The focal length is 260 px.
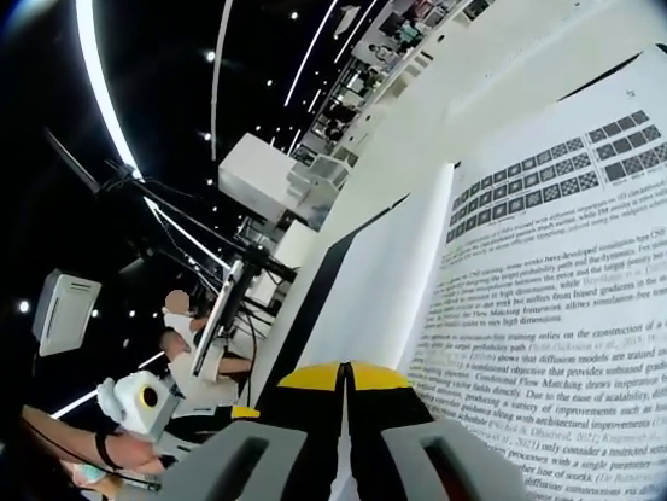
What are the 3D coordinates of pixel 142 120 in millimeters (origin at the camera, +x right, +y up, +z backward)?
(-2270, 1544, -2085)

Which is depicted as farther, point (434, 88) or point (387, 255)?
point (434, 88)

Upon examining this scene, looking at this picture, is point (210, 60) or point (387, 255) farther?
point (210, 60)

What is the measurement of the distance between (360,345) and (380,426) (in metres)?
0.09

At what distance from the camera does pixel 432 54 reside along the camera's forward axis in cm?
149.4

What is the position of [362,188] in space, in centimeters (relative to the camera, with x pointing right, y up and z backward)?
(5.0, 10.6, -42.8)

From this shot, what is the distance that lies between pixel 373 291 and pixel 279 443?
130 millimetres

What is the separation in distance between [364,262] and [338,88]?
5.57 metres

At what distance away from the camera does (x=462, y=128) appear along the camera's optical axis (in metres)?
0.19

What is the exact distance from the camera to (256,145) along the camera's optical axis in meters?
4.50

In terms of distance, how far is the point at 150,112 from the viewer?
6.950 feet

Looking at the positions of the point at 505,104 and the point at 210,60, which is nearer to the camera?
the point at 505,104

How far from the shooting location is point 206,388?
3.850ft

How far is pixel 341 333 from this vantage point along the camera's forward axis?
180mm

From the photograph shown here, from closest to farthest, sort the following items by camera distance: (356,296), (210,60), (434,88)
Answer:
(356,296) → (434,88) → (210,60)

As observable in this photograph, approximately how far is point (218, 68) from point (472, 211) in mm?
3528

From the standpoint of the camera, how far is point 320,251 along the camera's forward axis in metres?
0.46

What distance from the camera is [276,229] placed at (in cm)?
494.9

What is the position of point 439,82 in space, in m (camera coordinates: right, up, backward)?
(0.185, 0.298, -0.351)

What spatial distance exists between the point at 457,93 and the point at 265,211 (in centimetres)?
472.7

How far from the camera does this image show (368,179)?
42.8cm

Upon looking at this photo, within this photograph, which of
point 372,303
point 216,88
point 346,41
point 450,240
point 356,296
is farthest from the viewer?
point 346,41

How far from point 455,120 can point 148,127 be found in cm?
347.0
